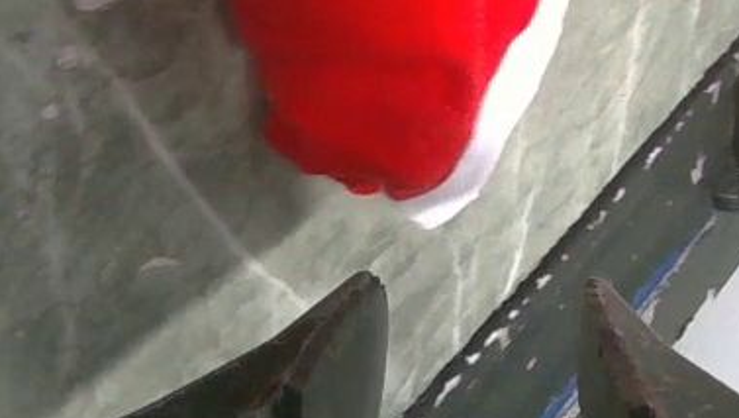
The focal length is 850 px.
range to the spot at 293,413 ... 9.0cm
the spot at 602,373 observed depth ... 10.0cm
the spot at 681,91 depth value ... 26.3cm
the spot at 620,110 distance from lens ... 23.8cm
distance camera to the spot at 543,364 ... 26.4cm
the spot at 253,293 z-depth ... 16.3cm
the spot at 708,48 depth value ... 26.7cm
